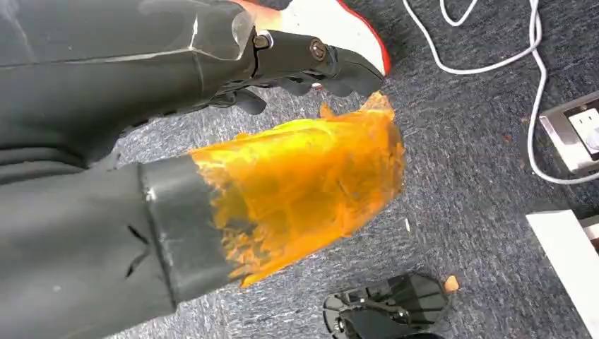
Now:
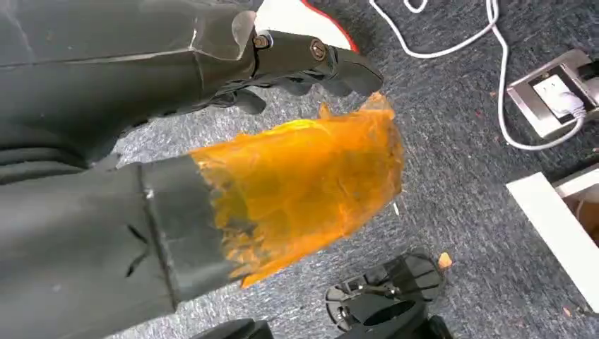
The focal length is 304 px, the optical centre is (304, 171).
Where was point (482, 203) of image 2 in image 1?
[498, 230]
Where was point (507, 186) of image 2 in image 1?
[527, 217]
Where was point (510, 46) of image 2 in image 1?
[549, 73]
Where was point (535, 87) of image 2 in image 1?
[571, 118]
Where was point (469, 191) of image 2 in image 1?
[486, 217]
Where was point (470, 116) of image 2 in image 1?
[496, 139]
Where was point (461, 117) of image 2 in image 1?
[487, 139]
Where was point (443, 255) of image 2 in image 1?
[451, 278]
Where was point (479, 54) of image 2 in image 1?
[515, 76]
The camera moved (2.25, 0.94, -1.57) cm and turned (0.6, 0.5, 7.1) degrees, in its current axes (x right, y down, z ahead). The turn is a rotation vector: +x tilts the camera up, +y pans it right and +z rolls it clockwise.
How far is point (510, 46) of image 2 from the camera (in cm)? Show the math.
Match in image 1: (549, 73)
Lens distortion: small
Corrected for the turn = (549, 73) rotated by (-0.6, -0.5, -7.1) degrees = (530, 48)
Parallax in x = 530 - 510 = 20 px
Pixels from centre = 530 - 304 = 226 px
Depth = (focal length * move right - pixels from centre * move ahead) / parallax = (304 * 2.25 - 226 * (-1.57)) / 20 = (684 - (-354.82)) / 20 = 1038.82 / 20 = 51.9 cm
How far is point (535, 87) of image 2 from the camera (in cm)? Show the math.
Match in image 1: (571, 118)
Lens distortion: small
Corrected for the turn = (571, 118) rotated by (-0.6, -0.5, -7.1) degrees = (557, 90)
Parallax in x = 557 - 535 = 22 px
Pixels from centre = 557 - 304 = 253 px
Depth = (focal length * move right - pixels from centre * move ahead) / parallax = (304 * 2.25 - 253 * (-1.57)) / 22 = (684 - (-397.21)) / 22 = 1081.21 / 22 = 49.1 cm
